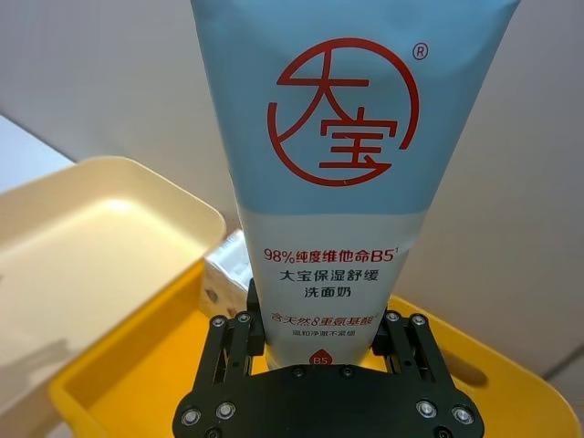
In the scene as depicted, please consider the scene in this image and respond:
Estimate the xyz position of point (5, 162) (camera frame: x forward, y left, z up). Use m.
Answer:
(0.584, 0.473, 0.093)

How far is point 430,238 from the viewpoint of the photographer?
12.69 inches

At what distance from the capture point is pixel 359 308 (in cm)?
12.4

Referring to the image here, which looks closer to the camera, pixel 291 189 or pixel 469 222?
pixel 291 189

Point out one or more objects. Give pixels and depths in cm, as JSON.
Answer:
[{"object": "tube", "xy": [351, 164], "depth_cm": 8.5}]

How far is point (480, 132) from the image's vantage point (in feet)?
0.844

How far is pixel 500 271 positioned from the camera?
0.300 metres

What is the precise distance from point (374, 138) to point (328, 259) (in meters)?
0.042

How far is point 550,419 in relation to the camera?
1.034 feet

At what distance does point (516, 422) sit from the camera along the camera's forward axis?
0.345 meters

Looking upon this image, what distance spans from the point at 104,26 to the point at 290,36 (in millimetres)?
457

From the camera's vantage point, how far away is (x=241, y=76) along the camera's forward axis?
74 mm

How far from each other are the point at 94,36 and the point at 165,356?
1.286ft

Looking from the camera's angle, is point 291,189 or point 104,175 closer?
point 291,189

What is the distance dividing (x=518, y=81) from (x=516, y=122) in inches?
1.06

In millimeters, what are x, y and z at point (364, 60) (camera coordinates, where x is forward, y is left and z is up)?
(70, -14, 31)

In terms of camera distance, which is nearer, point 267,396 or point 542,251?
point 267,396

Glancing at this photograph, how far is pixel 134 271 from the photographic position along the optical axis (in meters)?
0.471
